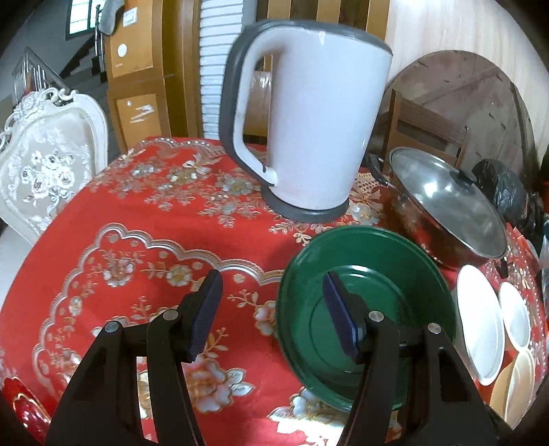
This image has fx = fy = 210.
1. What depth does the camera see the green bowl at?
~20.2cm
2. Find a white kettle. Give the pixel, then the depth in cm.
<309, 120>, 19.3cm
3. Give a pixel on the red tablecloth, and its distance along the optical axis in cm.
<137, 223>, 25.3cm
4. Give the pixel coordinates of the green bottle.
No green bottle visible
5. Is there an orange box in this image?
No
